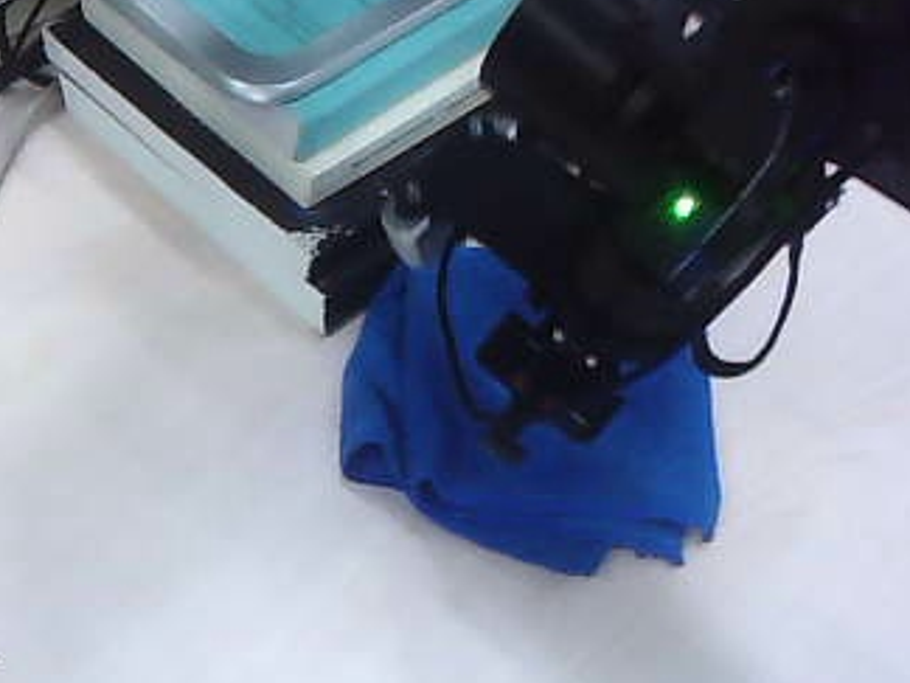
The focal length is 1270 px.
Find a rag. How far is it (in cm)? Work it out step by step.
Pixel: (563, 493)
Edge pixels: (360, 335), (717, 518)
Size in the image = sqrt((717 - 360)^2 + (518 - 335)^2) = 401 px
Physical size: about 18.6 cm
Distance from the camera = focal length * physical size / size in the image = 1270 * 18.6 / 401 = 58.9 cm
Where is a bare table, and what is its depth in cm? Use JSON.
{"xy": [200, 661], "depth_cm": 53.4}
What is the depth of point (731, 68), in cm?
37.5
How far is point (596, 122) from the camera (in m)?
0.416
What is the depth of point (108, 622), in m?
0.542
